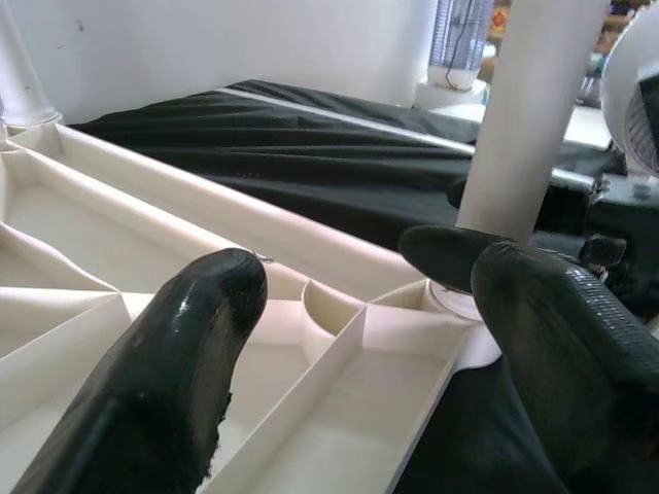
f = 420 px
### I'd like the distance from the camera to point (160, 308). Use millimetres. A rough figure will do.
67 mm

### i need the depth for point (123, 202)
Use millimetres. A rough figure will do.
354 mm

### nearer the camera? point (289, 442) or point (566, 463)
point (566, 463)

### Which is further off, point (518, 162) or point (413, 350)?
point (413, 350)

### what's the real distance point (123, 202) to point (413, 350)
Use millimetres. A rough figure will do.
276 mm

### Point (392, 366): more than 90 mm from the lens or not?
yes

